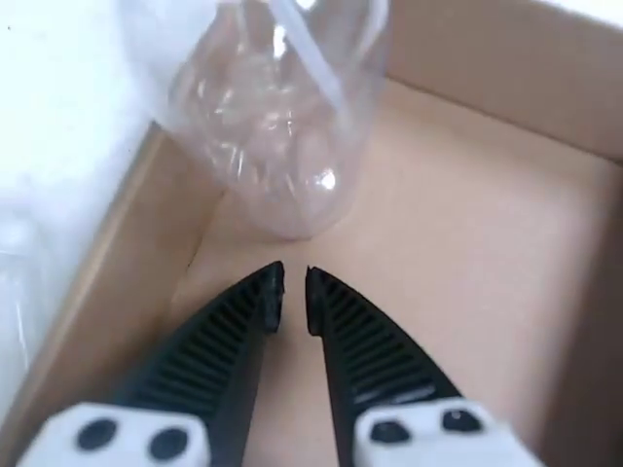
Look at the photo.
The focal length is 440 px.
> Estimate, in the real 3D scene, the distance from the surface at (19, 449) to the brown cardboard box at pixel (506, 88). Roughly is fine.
6 in.
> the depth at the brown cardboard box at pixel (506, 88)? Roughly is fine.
6 in.
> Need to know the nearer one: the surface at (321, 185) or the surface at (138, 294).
The surface at (138, 294).
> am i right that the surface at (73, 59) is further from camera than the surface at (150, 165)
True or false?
True.
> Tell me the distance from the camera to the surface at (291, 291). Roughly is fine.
6 in.
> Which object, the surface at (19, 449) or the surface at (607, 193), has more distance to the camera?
The surface at (607, 193).
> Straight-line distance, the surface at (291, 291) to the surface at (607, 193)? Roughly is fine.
5 in.
